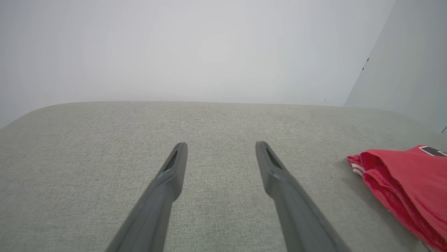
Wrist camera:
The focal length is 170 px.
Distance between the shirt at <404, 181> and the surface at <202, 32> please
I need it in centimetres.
52.1 centimetres
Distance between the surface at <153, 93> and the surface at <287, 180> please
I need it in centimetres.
55.5 centimetres
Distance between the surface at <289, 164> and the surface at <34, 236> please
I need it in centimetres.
30.4 centimetres
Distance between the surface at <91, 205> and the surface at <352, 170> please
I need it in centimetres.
35.0 centimetres
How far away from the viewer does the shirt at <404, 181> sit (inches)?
7.5 inches
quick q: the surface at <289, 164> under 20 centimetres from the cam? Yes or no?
no
